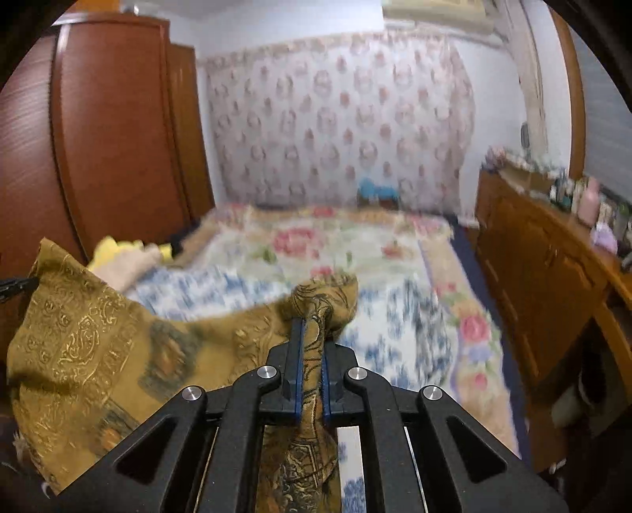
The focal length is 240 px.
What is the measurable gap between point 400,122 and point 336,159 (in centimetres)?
61.7

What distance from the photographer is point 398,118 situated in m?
1.558

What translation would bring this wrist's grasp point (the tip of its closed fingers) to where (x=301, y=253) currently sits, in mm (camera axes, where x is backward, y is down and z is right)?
(-902, -70, -36)

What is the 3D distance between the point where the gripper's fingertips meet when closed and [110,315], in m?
0.155

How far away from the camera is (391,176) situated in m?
1.818

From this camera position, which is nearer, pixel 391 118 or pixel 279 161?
pixel 391 118

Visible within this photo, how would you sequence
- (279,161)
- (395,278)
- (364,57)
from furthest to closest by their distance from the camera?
(279,161) > (364,57) > (395,278)

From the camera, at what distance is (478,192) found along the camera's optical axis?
5.337ft

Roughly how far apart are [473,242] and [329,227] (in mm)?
1356

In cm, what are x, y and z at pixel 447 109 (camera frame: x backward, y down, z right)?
(-136.8, -116.6, 105.8)

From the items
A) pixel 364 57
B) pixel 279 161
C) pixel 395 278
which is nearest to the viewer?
pixel 395 278

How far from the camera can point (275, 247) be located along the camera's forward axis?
1.104 meters

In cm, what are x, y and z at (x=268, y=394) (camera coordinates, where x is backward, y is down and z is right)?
(-6.4, 3.9, -1.2)

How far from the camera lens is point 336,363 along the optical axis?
8.0 cm

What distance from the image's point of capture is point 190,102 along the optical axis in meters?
1.607

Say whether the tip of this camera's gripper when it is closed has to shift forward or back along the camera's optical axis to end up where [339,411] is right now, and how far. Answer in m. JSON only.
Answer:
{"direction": "back", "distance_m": 0.070}

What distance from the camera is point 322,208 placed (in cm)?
143.5

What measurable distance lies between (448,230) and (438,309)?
71.6cm

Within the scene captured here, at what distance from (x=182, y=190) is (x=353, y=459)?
1523 millimetres

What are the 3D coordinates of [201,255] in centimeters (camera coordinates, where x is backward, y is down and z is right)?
(-103.0, -2.7, -49.0)

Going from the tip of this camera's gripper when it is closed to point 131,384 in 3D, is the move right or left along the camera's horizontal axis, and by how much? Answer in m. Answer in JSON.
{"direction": "left", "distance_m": 0.109}

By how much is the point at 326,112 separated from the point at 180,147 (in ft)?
3.797

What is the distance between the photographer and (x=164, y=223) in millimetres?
1190

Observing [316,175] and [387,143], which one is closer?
[387,143]

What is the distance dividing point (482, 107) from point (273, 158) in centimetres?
186.0

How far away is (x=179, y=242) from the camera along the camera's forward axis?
1.129 metres
